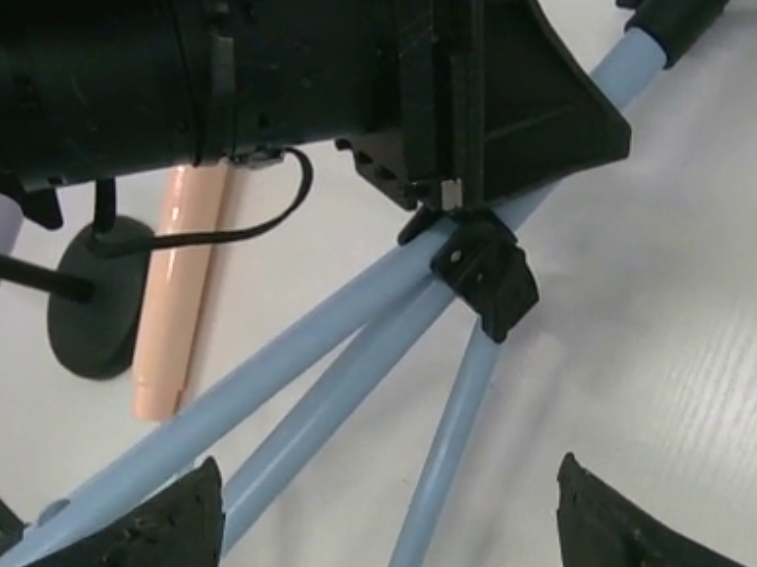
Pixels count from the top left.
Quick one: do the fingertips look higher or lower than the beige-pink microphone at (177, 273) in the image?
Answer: Lower
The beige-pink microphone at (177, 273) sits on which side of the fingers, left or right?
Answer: Left
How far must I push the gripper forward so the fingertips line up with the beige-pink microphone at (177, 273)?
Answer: Approx. 26.5 centimeters
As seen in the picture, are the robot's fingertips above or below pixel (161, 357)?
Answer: Below
